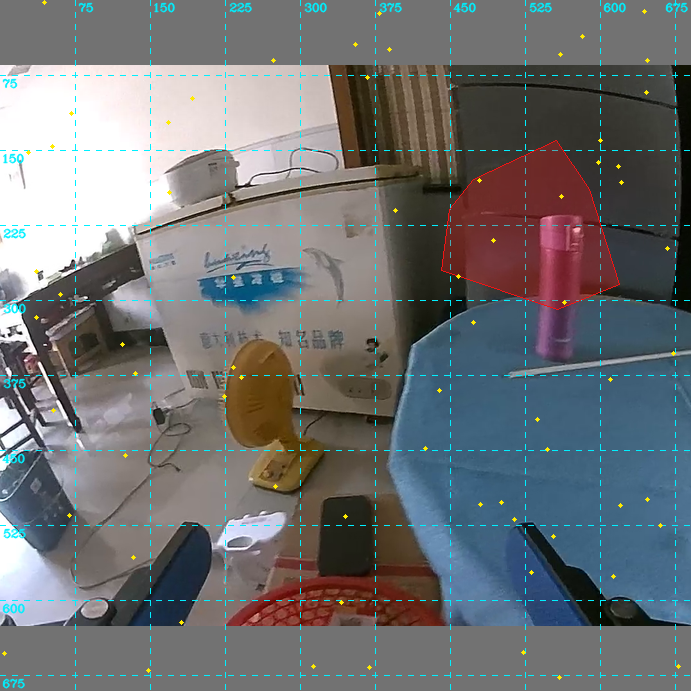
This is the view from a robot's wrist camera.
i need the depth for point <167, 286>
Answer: Roughly 1.448 metres.
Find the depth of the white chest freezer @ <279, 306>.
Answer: Roughly 1.293 metres.
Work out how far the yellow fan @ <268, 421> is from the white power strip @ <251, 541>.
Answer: Roughly 0.443 metres.
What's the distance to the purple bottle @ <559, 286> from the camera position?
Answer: Roughly 0.489 metres.
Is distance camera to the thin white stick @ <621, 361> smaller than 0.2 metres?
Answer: No.
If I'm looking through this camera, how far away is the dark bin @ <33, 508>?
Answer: Roughly 0.949 metres.
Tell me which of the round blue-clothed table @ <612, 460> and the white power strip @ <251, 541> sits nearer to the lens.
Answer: The round blue-clothed table.
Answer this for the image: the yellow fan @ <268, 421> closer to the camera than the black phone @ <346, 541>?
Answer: No.
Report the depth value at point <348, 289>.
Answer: Roughly 1.178 metres.
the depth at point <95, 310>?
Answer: Roughly 2.668 metres.
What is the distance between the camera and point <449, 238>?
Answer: Roughly 1.523 metres.
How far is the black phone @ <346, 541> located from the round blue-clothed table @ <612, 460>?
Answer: Roughly 0.357 metres.
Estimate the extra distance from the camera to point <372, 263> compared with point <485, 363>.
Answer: Roughly 0.573 metres.
